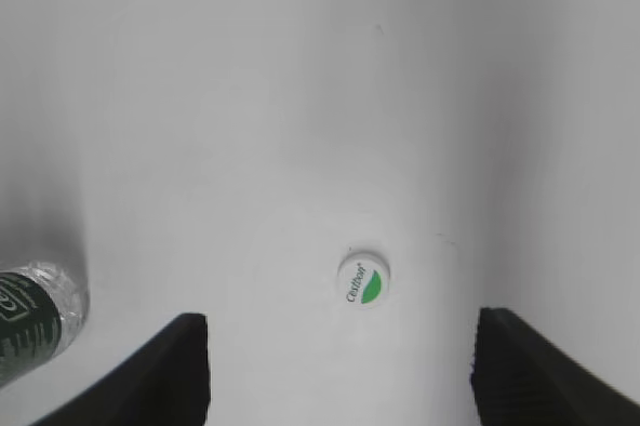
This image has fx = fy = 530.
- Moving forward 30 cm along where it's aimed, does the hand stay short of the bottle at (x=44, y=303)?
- No
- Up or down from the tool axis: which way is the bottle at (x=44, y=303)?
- Go down.
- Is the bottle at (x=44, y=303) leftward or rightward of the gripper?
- Left, as far as I can tell.
